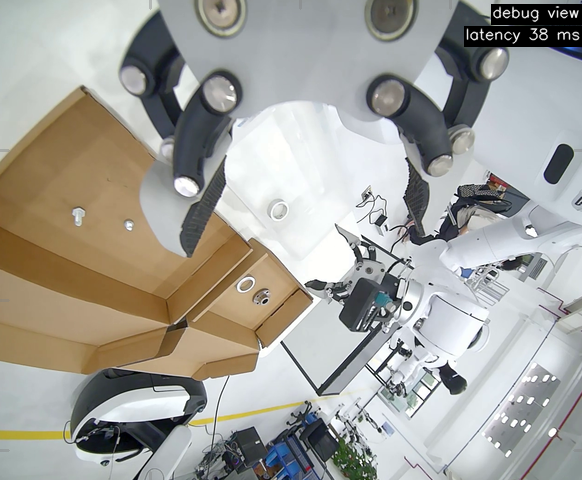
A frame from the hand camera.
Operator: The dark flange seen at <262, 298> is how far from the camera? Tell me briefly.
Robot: It's 24.9 inches away.
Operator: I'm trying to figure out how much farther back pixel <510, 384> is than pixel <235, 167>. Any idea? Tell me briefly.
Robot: Roughly 153.0 inches.
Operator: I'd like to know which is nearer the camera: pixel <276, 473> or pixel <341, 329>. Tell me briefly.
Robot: That's pixel <341, 329>.
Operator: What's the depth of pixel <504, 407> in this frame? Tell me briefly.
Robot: I'd say 165.8 inches.
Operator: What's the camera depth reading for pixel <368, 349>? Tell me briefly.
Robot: Its depth is about 36.6 inches.
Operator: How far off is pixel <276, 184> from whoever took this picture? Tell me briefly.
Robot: Estimated at 18.9 inches.
